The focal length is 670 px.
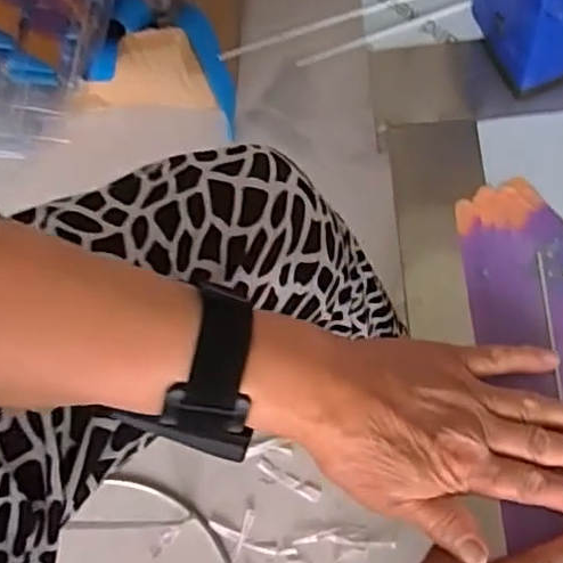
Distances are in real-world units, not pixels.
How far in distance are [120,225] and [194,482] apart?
510 mm

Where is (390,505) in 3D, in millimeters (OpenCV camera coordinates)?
(53, 108, 309)

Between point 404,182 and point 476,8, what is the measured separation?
119mm

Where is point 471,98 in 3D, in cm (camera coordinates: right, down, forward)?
(12.2, -11.4, 41.7)

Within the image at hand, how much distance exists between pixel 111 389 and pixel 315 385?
0.274 feet

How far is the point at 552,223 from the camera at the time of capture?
0.375 metres

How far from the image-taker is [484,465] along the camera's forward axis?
312mm

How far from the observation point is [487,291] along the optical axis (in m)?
0.372

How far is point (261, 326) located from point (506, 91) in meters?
0.231

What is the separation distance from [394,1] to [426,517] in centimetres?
32.8

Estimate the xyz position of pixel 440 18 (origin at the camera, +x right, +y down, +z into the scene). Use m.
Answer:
(0.106, -0.168, 0.437)

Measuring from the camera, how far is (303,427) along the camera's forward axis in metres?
0.303

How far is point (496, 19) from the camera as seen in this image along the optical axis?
40.0cm

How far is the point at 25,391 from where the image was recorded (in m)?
0.283

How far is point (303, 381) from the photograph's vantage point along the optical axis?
11.74 inches

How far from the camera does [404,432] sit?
1.000ft

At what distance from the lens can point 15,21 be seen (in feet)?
2.357
